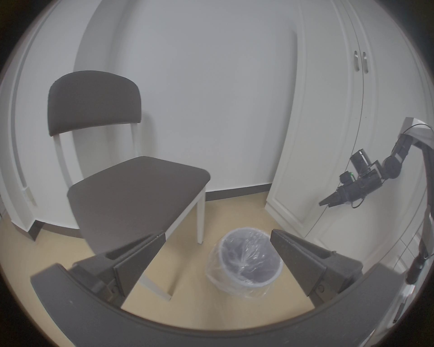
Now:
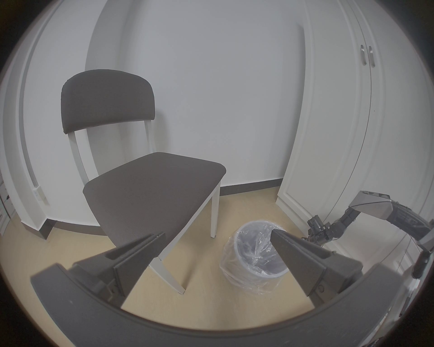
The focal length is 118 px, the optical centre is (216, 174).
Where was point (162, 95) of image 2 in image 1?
[150, 98]
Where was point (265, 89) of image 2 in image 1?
[255, 95]
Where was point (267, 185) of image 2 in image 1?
[256, 190]
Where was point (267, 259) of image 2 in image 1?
[254, 266]
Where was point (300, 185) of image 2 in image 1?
[288, 191]
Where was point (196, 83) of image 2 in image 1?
[185, 87]
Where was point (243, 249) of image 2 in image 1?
[228, 257]
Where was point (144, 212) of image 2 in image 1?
[122, 220]
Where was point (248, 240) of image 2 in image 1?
[234, 247]
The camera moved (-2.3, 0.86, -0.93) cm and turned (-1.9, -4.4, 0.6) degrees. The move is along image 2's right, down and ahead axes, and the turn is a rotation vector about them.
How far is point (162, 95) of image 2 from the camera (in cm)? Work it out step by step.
Same point in image 1: (150, 98)
Lens distortion: too large to triangulate
Depth by eye ~ 52.8 cm
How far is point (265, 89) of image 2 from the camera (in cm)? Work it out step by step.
Same point in image 1: (255, 95)
Lens distortion: too large to triangulate
Depth by eye ~ 65.5 cm
